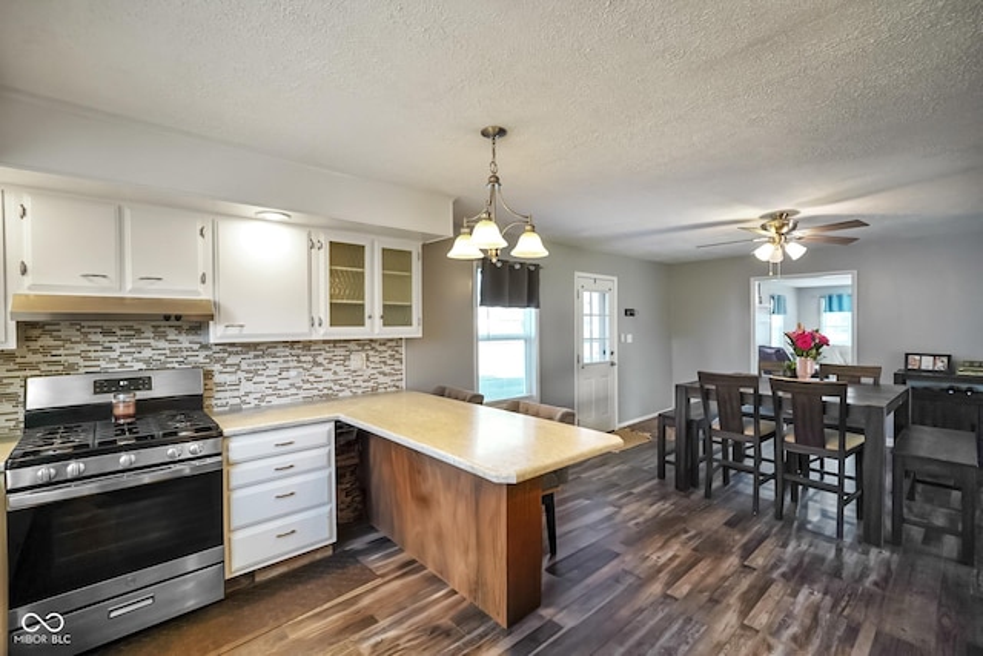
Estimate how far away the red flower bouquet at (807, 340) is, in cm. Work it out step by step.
Edges: (785, 332), (819, 358)
Real size ≈ 33.7 cm
Size in pixels = √((819 - 785)² + (358 - 332)²) = 43 px
Focal length ≈ 450 px
Depth = focal length × real size / size in pixels = 450 × 33.7 / 43 = 352.7 cm
